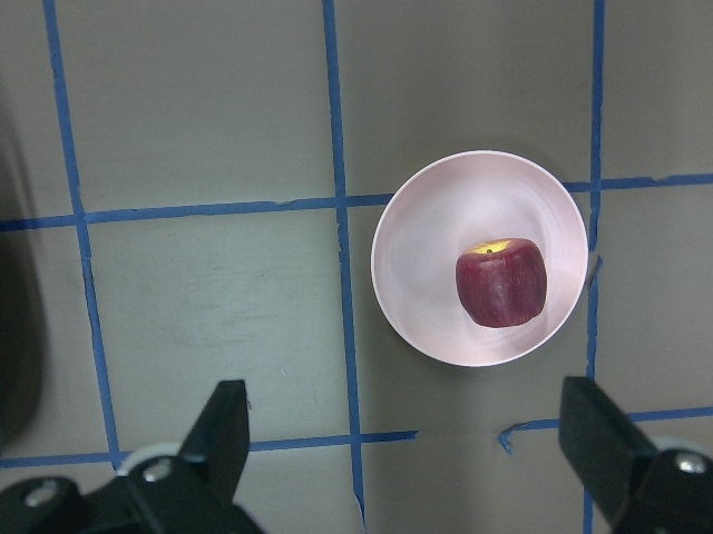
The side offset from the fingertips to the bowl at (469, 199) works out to 0.077 m to the right.
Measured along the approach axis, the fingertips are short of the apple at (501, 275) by 0.263 m.
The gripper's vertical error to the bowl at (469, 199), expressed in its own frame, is 0.031 m up.
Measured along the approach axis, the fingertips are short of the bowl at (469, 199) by 0.337 m.
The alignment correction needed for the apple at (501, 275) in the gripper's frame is 0.092 m to the right and 0.024 m down.
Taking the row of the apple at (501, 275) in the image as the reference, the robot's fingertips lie below it.
